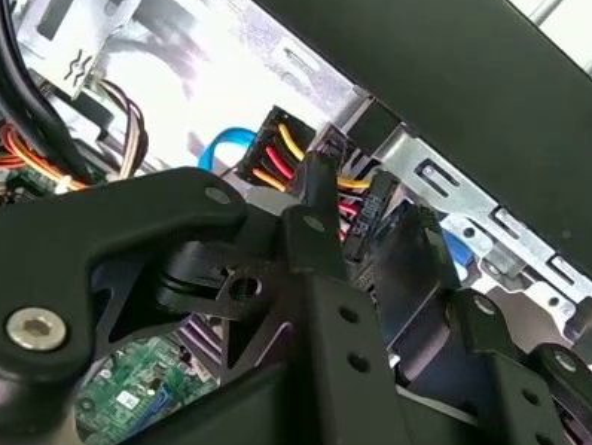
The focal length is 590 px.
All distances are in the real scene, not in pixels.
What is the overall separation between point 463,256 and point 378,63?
66 millimetres

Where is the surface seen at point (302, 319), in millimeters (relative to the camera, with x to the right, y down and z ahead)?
(1, 14, 87)

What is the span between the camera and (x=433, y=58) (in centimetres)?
13.8

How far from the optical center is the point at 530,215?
0.492 feet

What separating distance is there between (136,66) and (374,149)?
0.691ft

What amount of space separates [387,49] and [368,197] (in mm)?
44

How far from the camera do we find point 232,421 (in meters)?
0.072

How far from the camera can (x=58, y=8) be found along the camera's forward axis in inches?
10.03

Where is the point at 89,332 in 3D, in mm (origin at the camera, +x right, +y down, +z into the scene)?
(-25, 14, 73)

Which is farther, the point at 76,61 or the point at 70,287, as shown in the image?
the point at 76,61

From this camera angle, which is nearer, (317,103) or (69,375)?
(69,375)

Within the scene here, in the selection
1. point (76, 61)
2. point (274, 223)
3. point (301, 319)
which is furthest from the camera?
point (76, 61)

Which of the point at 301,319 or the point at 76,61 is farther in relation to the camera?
the point at 76,61

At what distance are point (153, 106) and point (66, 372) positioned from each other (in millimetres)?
282

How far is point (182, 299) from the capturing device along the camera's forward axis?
11.3 cm

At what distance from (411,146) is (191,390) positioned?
0.288 meters

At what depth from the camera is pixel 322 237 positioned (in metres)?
0.116

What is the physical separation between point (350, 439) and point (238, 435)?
0.014 m

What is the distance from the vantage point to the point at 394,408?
0.248 ft

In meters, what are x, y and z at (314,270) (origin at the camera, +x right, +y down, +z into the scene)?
(0.003, 0.008, 0.104)

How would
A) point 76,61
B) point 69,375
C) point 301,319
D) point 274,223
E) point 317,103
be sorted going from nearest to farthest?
point 69,375, point 301,319, point 274,223, point 317,103, point 76,61

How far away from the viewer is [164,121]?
335 millimetres

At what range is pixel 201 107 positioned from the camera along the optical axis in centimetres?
32.8
